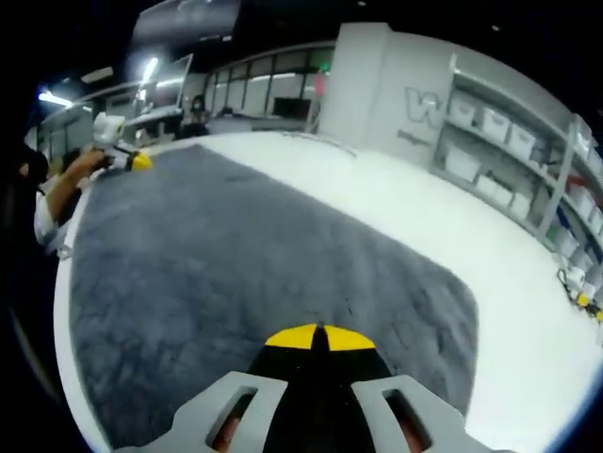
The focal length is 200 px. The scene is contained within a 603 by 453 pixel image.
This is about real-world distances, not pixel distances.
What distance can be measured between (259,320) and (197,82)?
6.657 m

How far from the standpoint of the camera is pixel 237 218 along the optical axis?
0.205 meters

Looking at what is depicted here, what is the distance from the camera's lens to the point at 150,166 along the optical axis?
1.045 ft

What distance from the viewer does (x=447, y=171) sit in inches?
68.90

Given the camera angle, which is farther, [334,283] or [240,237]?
[240,237]

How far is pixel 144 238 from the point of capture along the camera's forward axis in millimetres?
147

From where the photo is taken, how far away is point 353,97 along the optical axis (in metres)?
2.226

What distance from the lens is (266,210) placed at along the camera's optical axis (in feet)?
0.752

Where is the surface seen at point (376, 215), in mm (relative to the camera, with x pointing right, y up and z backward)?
(93, 28, -284)

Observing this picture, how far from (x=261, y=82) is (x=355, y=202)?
16.441 ft

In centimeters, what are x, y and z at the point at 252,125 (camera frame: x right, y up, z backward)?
(-71.1, 129.4, -203.9)

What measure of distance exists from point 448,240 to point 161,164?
580 mm

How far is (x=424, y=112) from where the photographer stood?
189.6cm

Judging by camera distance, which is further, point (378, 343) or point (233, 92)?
point (233, 92)

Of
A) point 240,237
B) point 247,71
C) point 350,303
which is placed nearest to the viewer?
point 350,303

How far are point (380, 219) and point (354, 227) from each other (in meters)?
0.065

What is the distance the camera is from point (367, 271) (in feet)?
0.560

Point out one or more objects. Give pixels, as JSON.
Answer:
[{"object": "sleeve", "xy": [44, 213]}]
